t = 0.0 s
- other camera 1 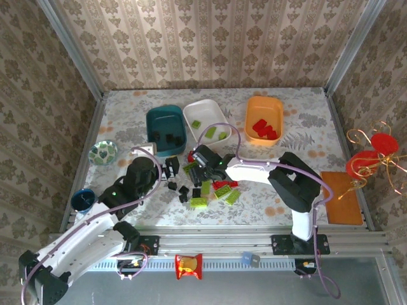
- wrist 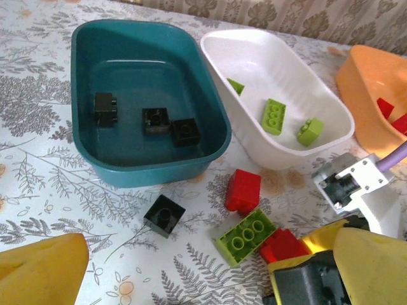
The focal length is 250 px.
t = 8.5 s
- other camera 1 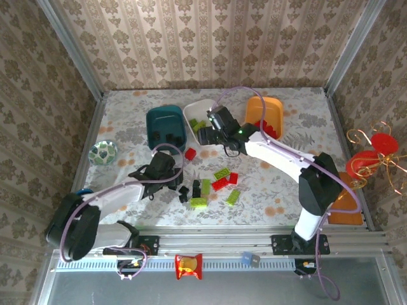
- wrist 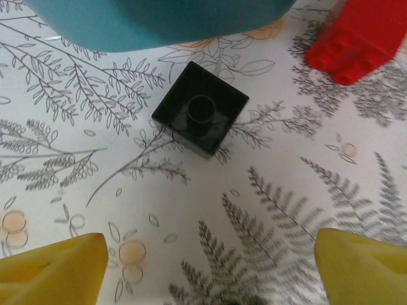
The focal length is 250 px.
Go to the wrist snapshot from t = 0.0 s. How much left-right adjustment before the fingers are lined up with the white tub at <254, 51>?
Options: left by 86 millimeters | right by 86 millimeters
right by 86 millimeters

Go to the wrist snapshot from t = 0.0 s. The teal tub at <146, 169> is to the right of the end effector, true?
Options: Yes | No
No

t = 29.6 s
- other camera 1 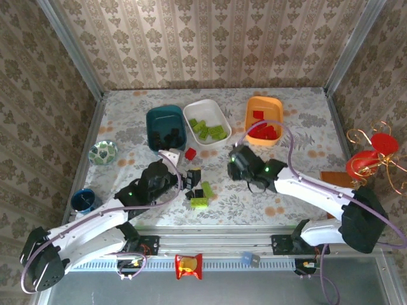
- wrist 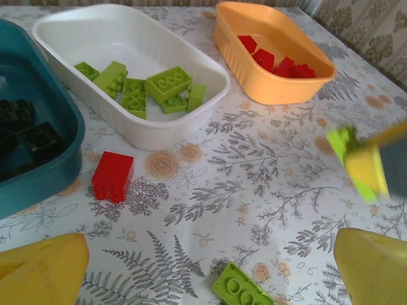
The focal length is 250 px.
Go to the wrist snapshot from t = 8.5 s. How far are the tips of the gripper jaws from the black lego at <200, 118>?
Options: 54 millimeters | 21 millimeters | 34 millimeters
54 millimeters

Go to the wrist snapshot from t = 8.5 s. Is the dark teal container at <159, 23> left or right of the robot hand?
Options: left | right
left

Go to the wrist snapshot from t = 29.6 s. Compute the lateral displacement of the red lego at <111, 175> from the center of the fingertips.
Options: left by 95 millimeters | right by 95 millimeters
left by 95 millimeters

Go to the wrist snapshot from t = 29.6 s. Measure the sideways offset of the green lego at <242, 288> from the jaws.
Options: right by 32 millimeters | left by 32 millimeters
right by 32 millimeters

